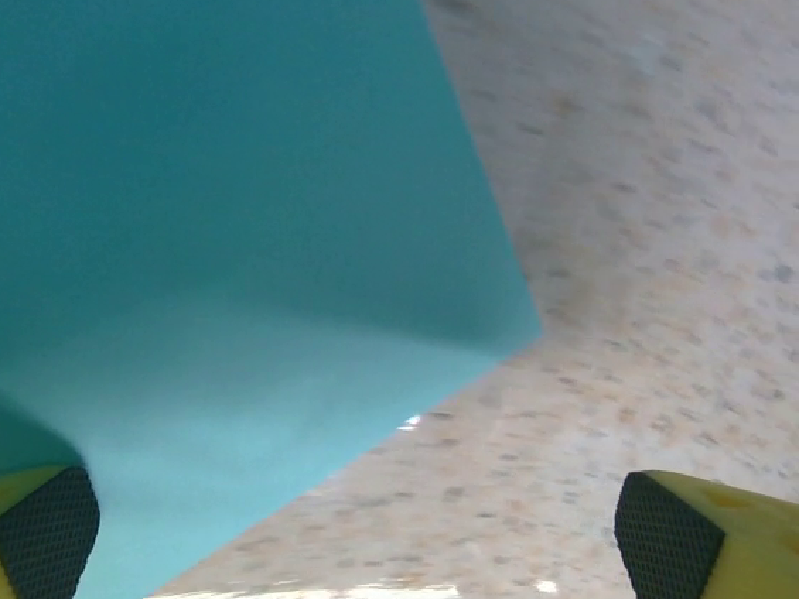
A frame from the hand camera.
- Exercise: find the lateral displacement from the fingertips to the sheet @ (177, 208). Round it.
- 0.03 m to the left.
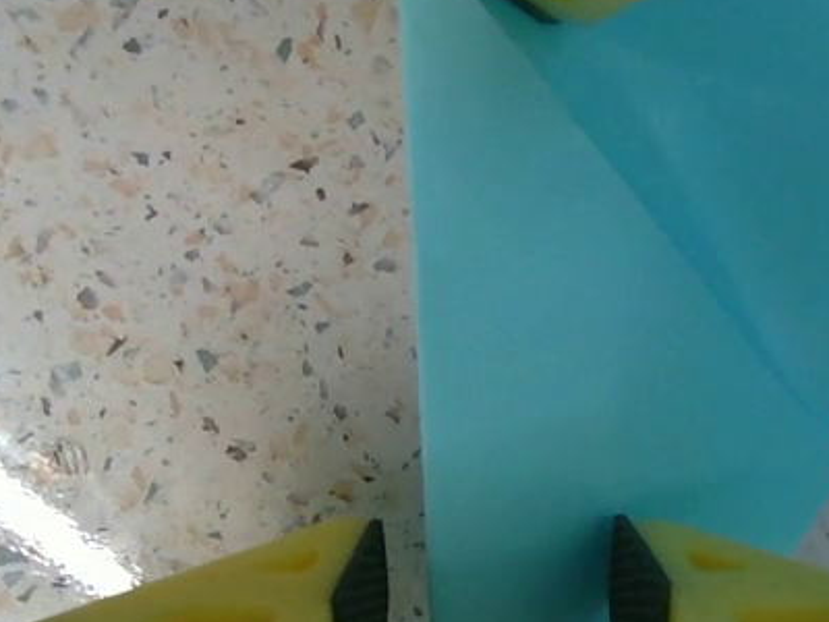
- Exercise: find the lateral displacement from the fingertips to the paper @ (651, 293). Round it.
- 0.02 m to the right.
